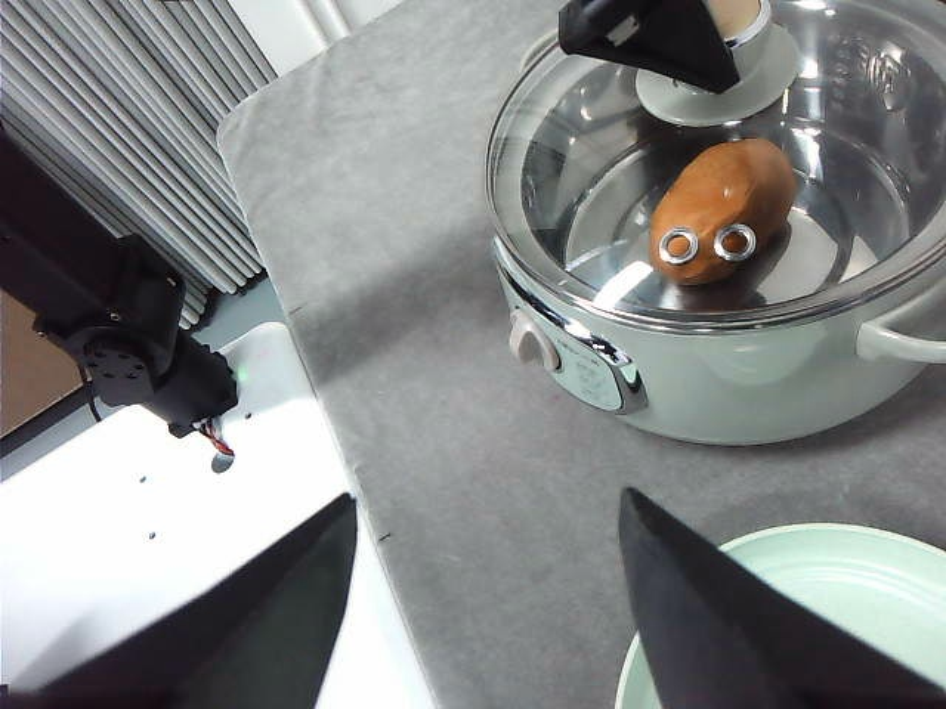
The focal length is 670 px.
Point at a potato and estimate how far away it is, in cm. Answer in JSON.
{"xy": [736, 183], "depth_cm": 34.8}
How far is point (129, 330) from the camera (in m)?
0.430
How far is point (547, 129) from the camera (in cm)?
39.7
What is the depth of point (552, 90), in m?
0.397
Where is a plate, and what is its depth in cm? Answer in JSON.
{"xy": [875, 582], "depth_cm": 32.1}
